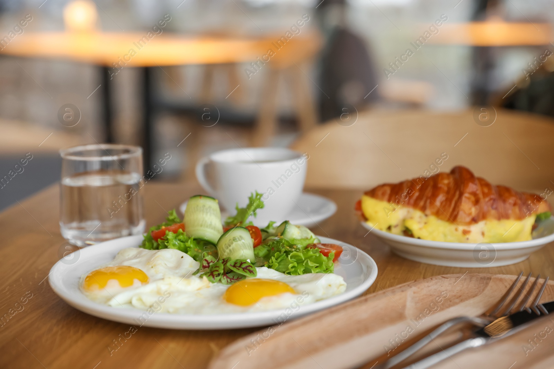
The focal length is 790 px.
**Question:** Edge to edge, how wide is the drinking glass (cm)?
**Answer:** 7.8

**Question:** What width must the gripper clear to close on the cucumber slice @ (203,218) (cm)?
**Answer:** 3.2

**Question:** distance camera the white coffee cup
Give it in cm.
**Answer:** 78.6

**Question:** Estimate the actual length of the white coffee cup. Give it in cm.
**Answer:** 11.0

